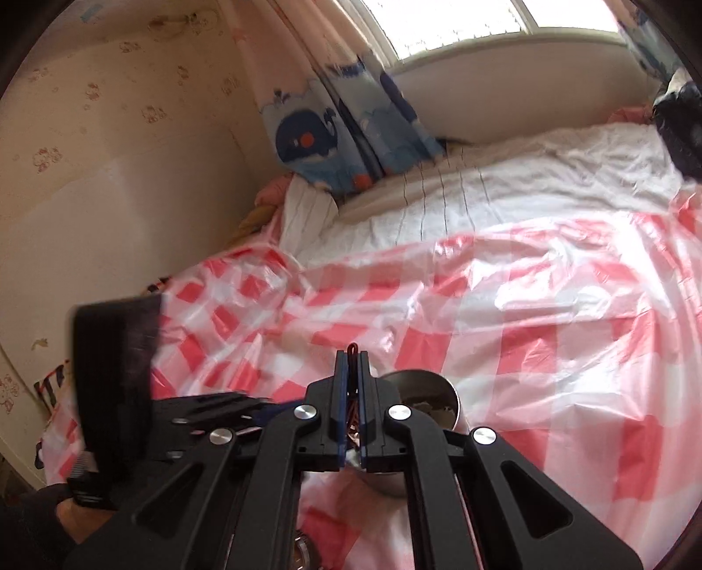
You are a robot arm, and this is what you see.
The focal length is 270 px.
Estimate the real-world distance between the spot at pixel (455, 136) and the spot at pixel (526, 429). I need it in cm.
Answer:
94.9cm.
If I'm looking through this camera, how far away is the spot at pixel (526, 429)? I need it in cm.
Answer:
14.4cm.
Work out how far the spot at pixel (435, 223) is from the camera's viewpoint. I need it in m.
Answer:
0.538m.
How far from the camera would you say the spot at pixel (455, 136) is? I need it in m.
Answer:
0.787m.
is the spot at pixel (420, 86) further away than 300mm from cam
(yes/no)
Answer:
Yes.
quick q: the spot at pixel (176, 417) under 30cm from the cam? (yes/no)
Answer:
Yes.
